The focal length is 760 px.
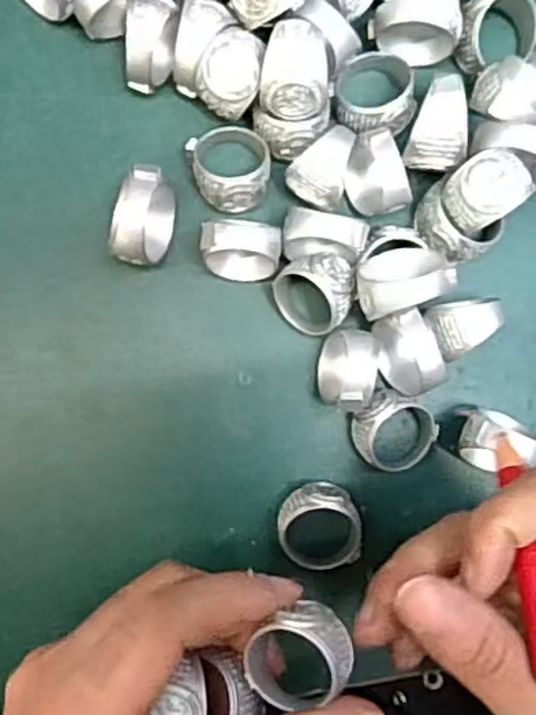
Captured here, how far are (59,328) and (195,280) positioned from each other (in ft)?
0.155

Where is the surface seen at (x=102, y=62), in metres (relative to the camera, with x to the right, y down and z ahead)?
(-0.053, -0.093, 0.252)

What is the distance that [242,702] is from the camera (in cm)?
18.4

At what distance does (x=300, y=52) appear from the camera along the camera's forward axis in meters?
0.228

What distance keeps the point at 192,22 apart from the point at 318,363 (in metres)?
0.109

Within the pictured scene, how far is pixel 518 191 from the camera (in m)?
0.232

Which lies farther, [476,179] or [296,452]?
[296,452]

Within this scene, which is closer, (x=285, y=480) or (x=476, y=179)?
(x=476, y=179)

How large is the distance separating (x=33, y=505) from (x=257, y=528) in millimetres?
75

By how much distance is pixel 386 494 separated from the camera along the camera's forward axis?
0.255m

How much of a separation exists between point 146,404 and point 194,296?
39mm

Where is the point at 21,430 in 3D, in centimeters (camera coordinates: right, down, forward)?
(-8.2, 2.5, 24.8)

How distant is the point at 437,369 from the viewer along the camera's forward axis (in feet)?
0.766

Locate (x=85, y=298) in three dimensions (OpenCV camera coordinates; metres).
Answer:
(-0.060, -0.019, 0.251)

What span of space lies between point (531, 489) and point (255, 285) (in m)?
0.111

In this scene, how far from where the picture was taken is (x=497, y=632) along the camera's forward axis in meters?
0.175

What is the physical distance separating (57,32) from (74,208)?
0.055m

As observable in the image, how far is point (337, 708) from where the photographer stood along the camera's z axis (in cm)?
17.5

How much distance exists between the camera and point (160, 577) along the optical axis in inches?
7.13

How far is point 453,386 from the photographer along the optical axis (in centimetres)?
26.0
